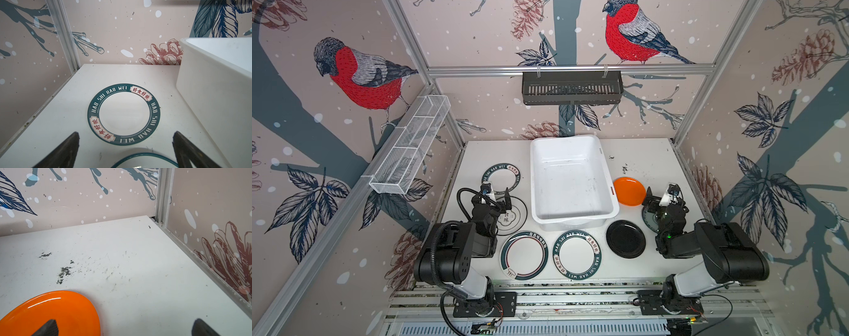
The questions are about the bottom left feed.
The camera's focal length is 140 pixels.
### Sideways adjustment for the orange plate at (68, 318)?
3.3 in left

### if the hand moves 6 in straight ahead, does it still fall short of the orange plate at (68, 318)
no

